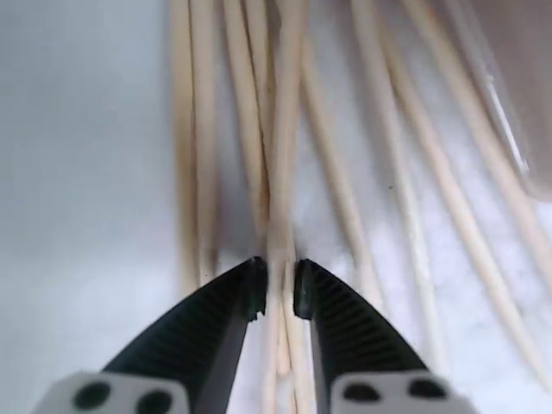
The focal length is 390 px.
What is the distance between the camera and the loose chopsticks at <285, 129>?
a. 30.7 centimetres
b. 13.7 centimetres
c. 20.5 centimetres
b. 13.7 centimetres
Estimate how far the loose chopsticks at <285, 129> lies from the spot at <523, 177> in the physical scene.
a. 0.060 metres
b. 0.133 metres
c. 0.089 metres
c. 0.089 metres
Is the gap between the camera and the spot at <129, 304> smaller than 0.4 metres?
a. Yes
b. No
a. Yes
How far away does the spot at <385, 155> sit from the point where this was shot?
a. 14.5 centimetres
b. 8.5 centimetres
a. 14.5 centimetres
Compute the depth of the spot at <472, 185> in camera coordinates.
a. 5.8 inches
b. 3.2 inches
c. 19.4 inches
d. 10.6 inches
a. 5.8 inches
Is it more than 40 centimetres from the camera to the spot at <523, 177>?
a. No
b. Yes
a. No
